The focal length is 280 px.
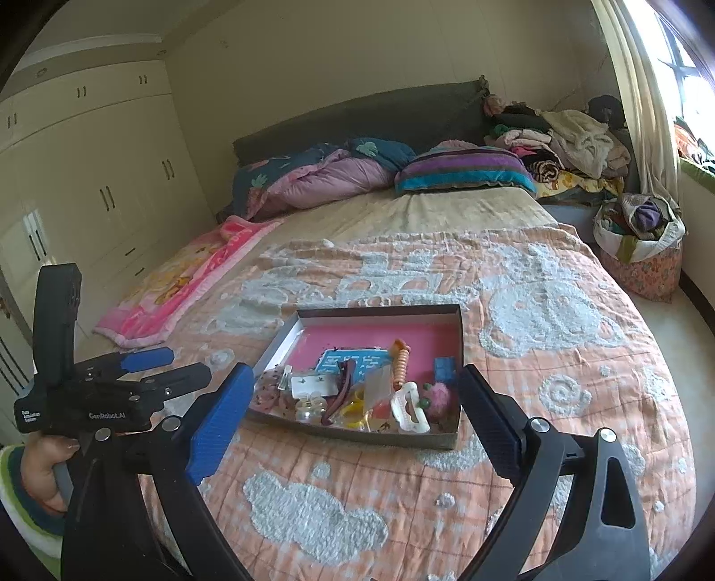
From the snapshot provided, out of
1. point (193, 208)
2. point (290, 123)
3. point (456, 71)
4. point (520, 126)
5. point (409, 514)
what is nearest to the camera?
point (409, 514)

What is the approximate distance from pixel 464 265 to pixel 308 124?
194.3cm

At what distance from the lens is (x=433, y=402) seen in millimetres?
287

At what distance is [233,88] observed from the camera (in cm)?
188.4

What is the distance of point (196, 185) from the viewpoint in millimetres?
2476

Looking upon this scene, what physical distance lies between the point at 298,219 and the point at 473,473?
4.145 feet

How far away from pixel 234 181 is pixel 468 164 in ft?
4.151

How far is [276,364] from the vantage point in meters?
0.415

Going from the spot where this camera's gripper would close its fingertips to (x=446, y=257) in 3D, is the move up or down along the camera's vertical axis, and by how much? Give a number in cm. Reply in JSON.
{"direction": "up", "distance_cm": 12.2}

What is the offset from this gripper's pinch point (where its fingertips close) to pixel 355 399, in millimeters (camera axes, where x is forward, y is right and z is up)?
(204, -1, -99)

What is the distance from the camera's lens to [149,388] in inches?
4.91

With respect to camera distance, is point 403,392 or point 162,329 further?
point 162,329

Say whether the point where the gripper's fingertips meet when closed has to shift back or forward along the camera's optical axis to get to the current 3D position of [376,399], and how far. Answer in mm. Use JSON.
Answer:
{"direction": "forward", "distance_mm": 188}

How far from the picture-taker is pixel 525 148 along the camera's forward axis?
1.146m

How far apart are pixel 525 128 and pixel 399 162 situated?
0.854m

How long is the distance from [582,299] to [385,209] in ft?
2.653

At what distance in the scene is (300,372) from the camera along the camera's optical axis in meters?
0.403

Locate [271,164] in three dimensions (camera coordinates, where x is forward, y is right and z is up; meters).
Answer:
(1.378, -0.475, 0.730)

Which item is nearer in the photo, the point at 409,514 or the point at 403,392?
the point at 409,514

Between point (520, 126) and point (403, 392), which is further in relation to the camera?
point (520, 126)

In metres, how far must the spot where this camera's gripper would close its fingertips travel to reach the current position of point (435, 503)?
0.211

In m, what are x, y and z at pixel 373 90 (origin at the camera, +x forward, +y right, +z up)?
(1.737, 0.144, 1.612)

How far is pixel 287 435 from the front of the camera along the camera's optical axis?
1.070 feet

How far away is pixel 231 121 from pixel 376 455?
285.6 centimetres

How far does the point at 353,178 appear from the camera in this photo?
1.285 metres

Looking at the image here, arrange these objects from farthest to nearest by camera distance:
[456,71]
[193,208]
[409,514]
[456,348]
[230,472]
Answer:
[193,208]
[456,71]
[456,348]
[230,472]
[409,514]

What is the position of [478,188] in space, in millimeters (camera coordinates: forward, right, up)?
(1041, 530, 452)
